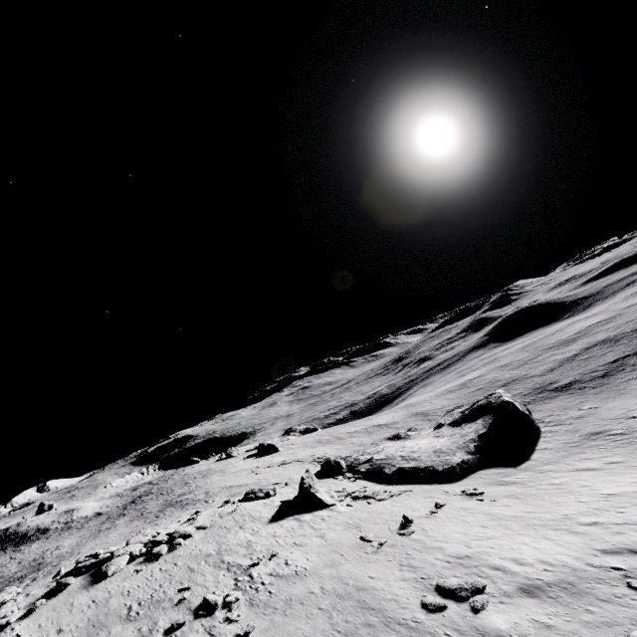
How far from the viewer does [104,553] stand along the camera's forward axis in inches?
859

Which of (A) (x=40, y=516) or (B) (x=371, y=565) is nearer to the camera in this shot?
(B) (x=371, y=565)

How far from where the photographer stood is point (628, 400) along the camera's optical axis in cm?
3756

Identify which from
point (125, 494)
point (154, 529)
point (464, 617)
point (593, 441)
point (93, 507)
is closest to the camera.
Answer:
point (464, 617)

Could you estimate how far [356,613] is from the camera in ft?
45.6

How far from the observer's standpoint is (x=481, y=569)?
50.5 ft

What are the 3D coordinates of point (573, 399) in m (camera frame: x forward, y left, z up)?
(45.47, -36.45, -11.58)

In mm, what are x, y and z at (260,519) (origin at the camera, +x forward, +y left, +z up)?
(25547, 4670, -16087)

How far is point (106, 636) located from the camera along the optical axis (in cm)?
1490

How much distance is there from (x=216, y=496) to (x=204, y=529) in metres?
17.6

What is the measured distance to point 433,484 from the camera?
31438 mm

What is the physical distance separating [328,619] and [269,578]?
5137 mm

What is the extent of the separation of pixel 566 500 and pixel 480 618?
1328cm

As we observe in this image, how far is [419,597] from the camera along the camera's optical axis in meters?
14.2

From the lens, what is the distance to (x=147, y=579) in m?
18.7

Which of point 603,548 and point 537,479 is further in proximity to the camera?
point 537,479

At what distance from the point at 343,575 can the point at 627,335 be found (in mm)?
70683

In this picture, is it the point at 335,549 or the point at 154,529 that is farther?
the point at 154,529

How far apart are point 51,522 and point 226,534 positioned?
238ft

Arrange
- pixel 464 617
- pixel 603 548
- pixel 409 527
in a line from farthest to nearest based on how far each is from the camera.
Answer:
1. pixel 409 527
2. pixel 603 548
3. pixel 464 617

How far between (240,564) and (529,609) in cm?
1512

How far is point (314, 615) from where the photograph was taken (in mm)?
14242

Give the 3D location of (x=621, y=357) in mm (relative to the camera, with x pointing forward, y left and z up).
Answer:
(51000, -48530, -6295)
